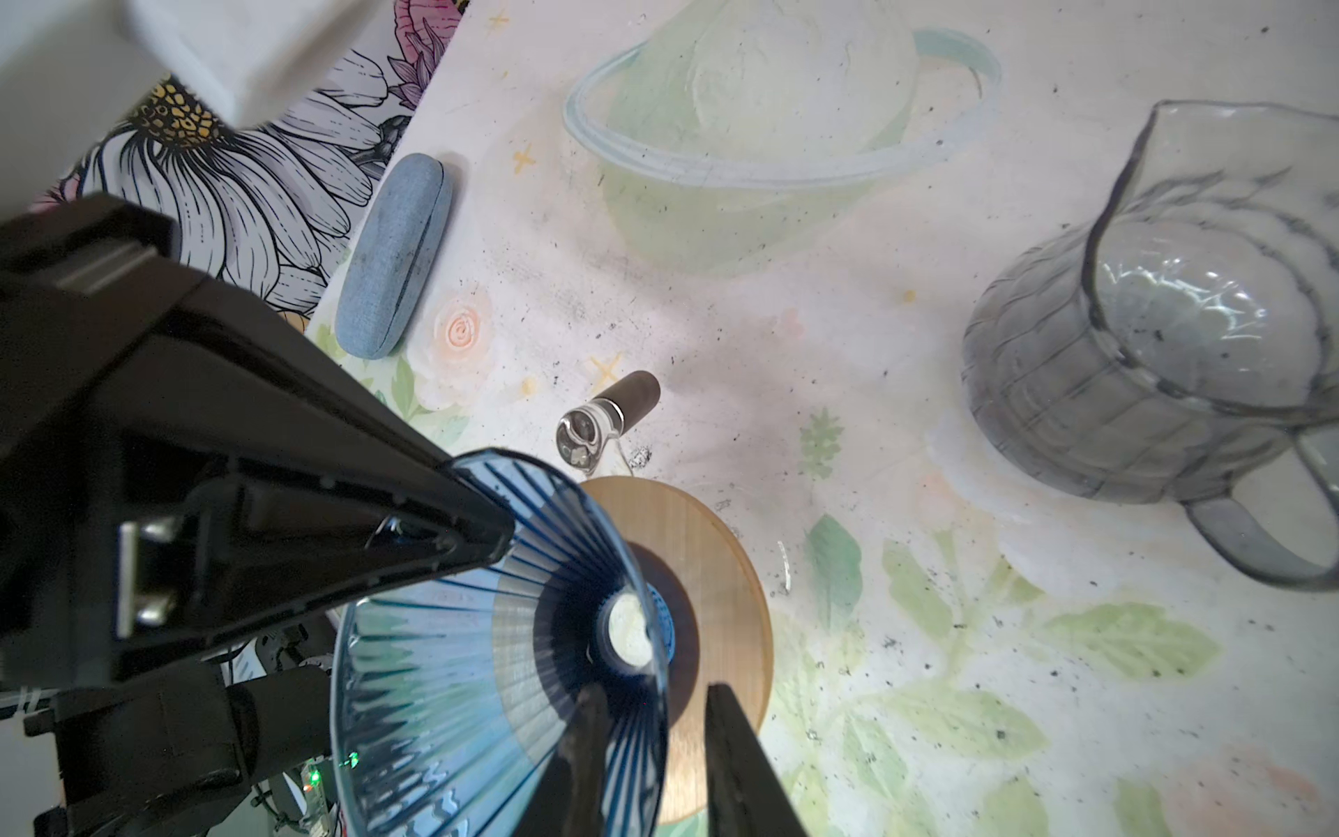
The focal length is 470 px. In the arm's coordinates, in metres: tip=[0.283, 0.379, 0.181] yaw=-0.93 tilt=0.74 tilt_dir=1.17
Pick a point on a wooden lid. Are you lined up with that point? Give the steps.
Wooden lid: pixel (690, 553)
Spot straight below the gripper: (716, 654)
Offset right in the picture ≈ -0.008 m
Offset up in the picture ≈ 0.026 m
Picture right, in the arm's axes = (cos(yaw), sin(yaw)) = (cos(-0.93), sin(-0.93)) = (0.598, -0.802)
Picture up, in the arm's axes = (-sin(yaw), cos(yaw)) = (0.802, 0.598)
Move = offset right * picture right + offset up * picture up = -0.008 * (0.598, -0.802) + 0.026 * (0.802, 0.598) = (0.016, 0.022) m
Goal = tip + move = (0.283, 0.379) + (0.016, 0.022) = (0.299, 0.401) m
Distance to move = sqrt(0.016^2 + 0.022^2) = 0.027 m
Lined up (within 0.02 m)? 0.027 >= 0.02, so no
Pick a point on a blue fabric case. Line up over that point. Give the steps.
Blue fabric case: pixel (406, 219)
Spot straight below the gripper: (716, 654)
Offset right in the picture ≈ -0.266 m
Offset up in the picture ≈ 0.250 m
Picture right, in the arm's axes = (cos(yaw), sin(yaw)) = (cos(-0.93), sin(-0.93)) = (0.598, -0.802)
Picture up, in the arm's axes = (-sin(yaw), cos(yaw)) = (0.802, 0.598)
Move = offset right * picture right + offset up * picture up = -0.266 * (0.598, -0.802) + 0.250 * (0.802, 0.598) = (0.041, 0.363) m
Goal = tip + move = (0.283, 0.379) + (0.041, 0.363) = (0.324, 0.742) m
Distance to move = sqrt(0.041^2 + 0.363^2) = 0.365 m
Lined up before the move (within 0.02 m)? 0.365 >= 0.02, so no
